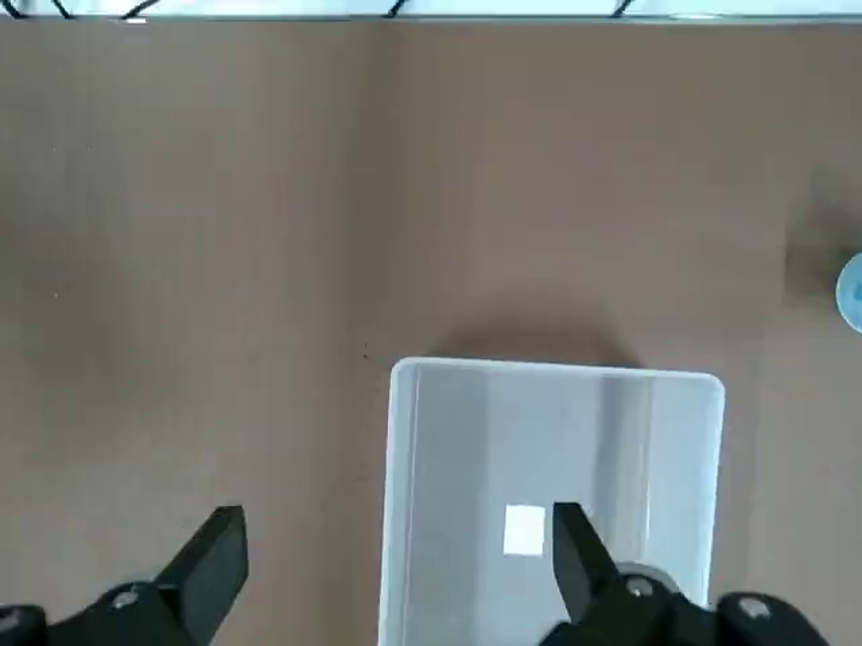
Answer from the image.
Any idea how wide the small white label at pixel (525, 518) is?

3.6 centimetres

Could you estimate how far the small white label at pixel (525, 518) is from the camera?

47.3 centimetres

